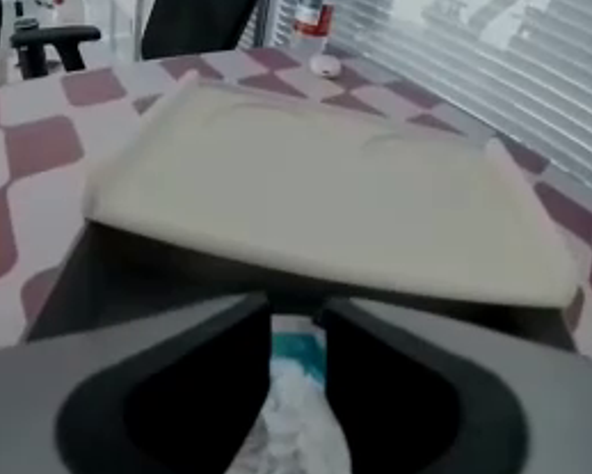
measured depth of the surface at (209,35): 22.3 inches
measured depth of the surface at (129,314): 7.3 inches
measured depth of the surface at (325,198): 7.0 inches
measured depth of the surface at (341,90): 17.5 inches
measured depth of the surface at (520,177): 8.0 inches
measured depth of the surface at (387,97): 17.9 inches
